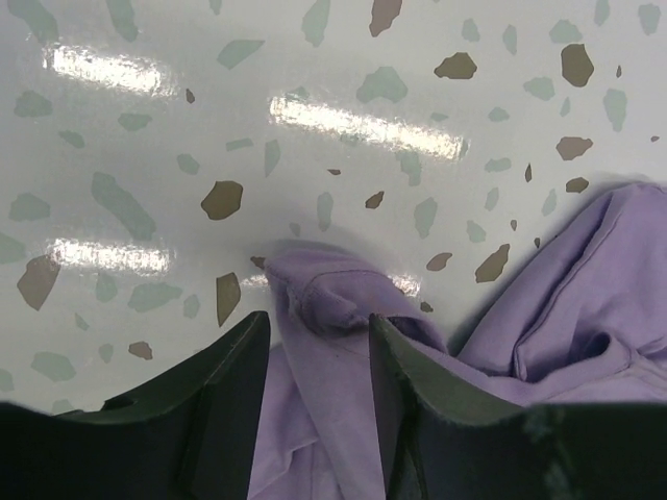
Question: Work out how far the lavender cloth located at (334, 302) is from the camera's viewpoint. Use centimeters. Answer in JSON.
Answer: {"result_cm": 16.3}

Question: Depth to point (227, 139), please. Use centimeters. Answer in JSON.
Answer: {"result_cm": 16.3}

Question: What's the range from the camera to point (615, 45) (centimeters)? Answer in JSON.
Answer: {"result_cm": 19.0}

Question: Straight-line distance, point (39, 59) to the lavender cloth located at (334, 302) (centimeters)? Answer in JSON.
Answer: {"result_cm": 13.7}

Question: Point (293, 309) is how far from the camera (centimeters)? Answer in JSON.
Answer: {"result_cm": 16.9}

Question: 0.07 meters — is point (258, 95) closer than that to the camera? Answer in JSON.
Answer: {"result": false}

